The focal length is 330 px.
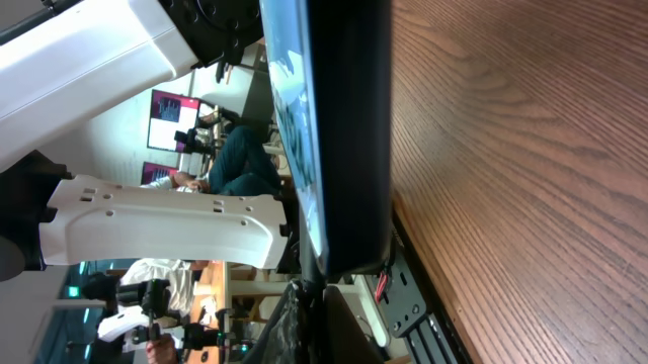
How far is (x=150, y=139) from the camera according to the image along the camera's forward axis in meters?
2.938

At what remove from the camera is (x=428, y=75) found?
41.8 cm

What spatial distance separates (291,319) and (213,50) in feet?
0.602

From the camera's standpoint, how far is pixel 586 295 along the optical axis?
0.230 metres

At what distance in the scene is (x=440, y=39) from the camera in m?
0.405

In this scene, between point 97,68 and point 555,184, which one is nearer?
point 97,68

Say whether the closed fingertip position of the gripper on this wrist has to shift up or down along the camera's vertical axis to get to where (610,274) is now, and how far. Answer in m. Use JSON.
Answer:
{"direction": "down", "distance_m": 0.029}

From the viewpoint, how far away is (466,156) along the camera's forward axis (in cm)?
34.5

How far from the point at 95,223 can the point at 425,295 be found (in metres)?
0.319

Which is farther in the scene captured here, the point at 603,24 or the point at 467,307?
the point at 467,307

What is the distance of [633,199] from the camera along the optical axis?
0.215 m

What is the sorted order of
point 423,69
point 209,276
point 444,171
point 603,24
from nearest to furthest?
point 603,24 → point 444,171 → point 423,69 → point 209,276

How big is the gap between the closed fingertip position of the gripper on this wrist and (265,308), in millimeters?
3207

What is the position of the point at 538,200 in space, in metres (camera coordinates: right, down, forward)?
(0.180, 0.017, 0.270)

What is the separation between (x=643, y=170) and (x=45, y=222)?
0.428m

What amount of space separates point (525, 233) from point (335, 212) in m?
0.295

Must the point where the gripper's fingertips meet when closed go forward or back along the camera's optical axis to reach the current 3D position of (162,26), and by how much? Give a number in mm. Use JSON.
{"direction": "forward", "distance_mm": 95}

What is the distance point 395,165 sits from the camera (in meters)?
0.458

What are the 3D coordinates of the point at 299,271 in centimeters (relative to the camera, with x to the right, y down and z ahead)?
(-2.3, 9.6, 34.8)

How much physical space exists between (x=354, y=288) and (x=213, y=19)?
6.757ft

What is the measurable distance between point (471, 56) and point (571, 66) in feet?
0.369

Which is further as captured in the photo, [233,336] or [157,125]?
[157,125]

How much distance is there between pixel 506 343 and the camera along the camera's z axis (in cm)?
27.7

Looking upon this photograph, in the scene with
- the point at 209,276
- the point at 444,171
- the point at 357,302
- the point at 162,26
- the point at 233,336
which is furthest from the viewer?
the point at 357,302

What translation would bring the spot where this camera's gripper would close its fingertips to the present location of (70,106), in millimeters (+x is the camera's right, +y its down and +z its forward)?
(-159, -82, 111)

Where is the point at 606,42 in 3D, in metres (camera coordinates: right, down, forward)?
(0.212, -0.102, 0.241)

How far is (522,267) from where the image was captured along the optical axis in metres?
0.274
